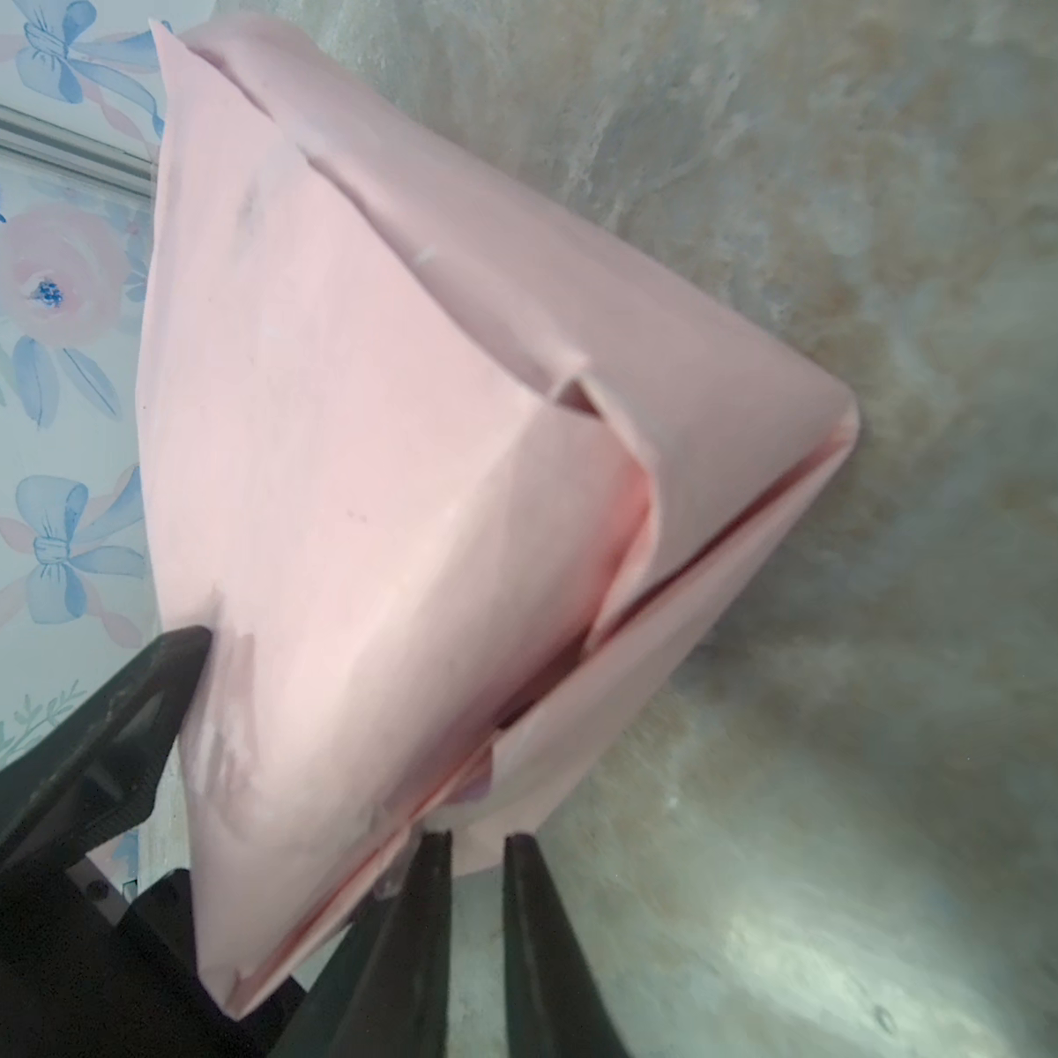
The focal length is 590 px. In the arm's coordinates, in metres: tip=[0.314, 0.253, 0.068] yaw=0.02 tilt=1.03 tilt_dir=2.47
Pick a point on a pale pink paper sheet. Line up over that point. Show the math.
Pale pink paper sheet: pixel (482, 457)
Going straight down, the gripper lands at: (670, 796)
Offset right in the picture ≈ 0.033 m (measured in the arm's xy plane; from this camera angle, the point appears left of the landing spot)
Offset up in the picture ≈ 0.053 m
Picture right, in the arm's axes = (cos(yaw), sin(yaw)) = (cos(0.02), sin(0.02)) = (1.000, 0.020)
Picture up, in the arm's axes = (-sin(yaw), cos(yaw)) = (-0.020, 1.000)
Move = offset right * picture right + offset up * picture up = 0.033 * (1.000, 0.020) + 0.053 * (-0.020, 1.000) = (0.032, 0.054) m
New position = tip + move = (0.314, 0.253) + (0.032, 0.054) = (0.346, 0.307) m
Length of the move = sqrt(0.032^2 + 0.054^2) = 0.063 m
Lined up already (within 0.02 m)? 0.063 >= 0.02, so no
